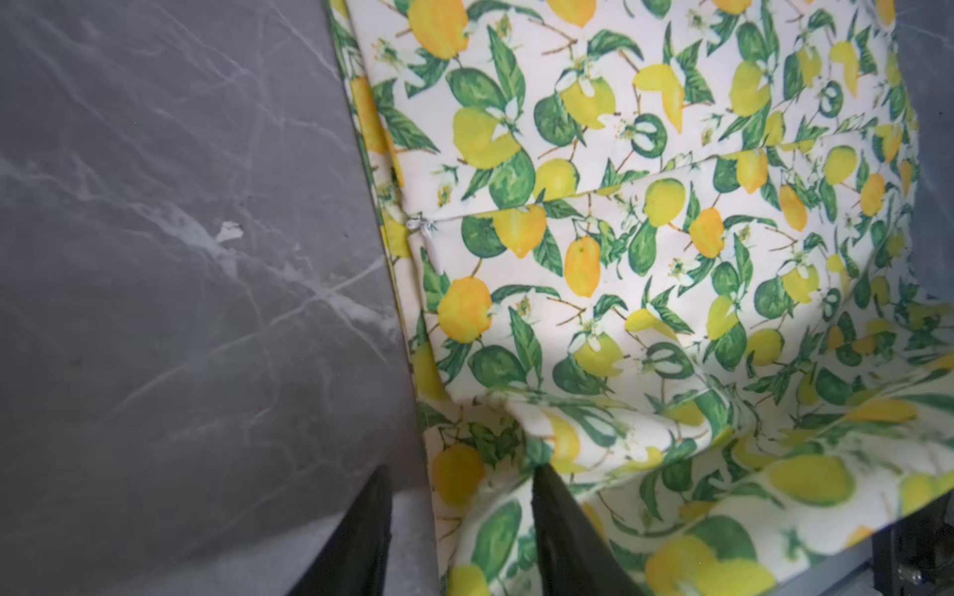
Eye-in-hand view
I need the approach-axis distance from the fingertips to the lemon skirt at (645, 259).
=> About 7.5 cm along the axis.
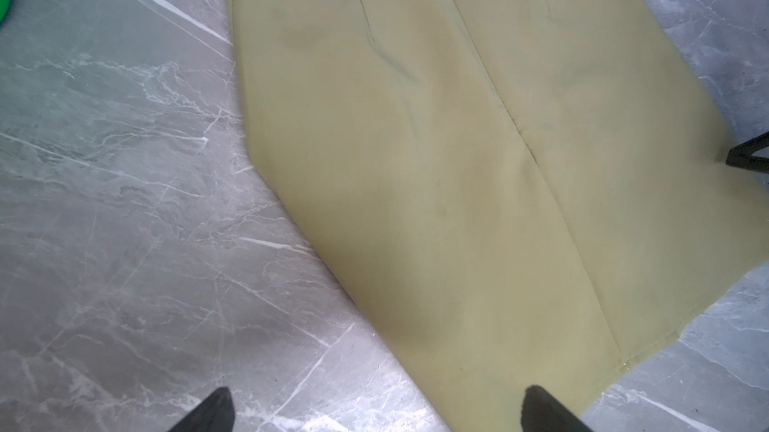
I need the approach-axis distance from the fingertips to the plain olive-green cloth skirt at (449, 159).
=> About 14.7 cm along the axis.
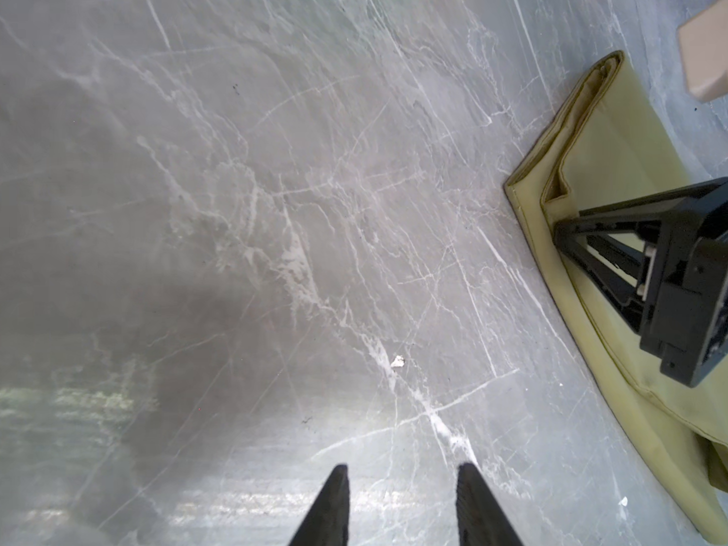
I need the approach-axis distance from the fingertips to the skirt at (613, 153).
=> About 21.0 cm along the axis.
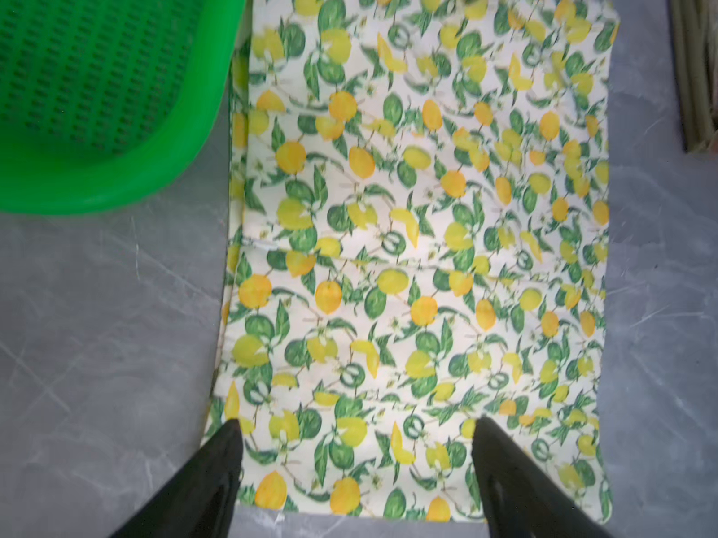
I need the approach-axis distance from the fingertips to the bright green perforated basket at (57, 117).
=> About 15.0 cm along the axis.
